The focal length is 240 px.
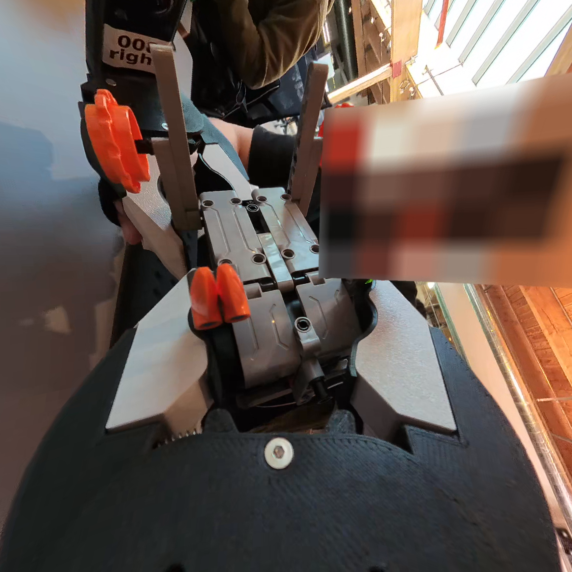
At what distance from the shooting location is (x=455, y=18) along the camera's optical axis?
467.9 centimetres

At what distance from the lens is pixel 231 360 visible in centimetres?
9.8

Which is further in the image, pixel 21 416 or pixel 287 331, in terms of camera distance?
pixel 21 416

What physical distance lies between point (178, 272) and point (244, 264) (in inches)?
2.29

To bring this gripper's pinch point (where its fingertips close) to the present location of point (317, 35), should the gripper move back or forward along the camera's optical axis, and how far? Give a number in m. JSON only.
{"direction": "forward", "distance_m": 0.682}

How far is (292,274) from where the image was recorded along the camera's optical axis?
0.384 feet

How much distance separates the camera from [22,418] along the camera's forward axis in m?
0.169

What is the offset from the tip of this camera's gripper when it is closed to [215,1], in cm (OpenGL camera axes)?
(-21.6, 85.6, -58.2)

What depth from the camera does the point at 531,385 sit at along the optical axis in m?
4.127

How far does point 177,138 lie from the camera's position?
111 millimetres

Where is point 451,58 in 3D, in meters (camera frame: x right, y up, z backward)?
(3.414, 4.692, -4.950)

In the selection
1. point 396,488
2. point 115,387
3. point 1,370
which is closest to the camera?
point 396,488

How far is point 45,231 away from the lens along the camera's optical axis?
20.9 centimetres

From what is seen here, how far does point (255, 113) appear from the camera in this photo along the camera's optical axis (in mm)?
1177

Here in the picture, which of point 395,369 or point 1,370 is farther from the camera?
point 1,370

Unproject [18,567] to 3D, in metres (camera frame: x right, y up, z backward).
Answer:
(-0.044, -0.047, -0.040)

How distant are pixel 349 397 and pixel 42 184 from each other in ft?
0.996

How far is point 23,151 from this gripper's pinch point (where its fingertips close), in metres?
0.255

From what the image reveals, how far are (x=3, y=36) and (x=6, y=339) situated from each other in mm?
270

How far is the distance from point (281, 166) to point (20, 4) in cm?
32.2

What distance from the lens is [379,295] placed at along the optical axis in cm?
10.4

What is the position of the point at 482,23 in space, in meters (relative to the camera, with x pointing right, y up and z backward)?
(3.469, 4.642, -4.237)

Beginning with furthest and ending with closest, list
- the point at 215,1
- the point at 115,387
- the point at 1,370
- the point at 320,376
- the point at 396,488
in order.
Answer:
1. the point at 215,1
2. the point at 1,370
3. the point at 320,376
4. the point at 115,387
5. the point at 396,488

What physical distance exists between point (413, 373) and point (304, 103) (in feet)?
0.452

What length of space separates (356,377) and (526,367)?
6.007m

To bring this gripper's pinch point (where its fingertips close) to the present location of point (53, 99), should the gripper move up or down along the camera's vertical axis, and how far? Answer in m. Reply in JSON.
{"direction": "up", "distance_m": 0.174}

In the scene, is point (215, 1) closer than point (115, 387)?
No
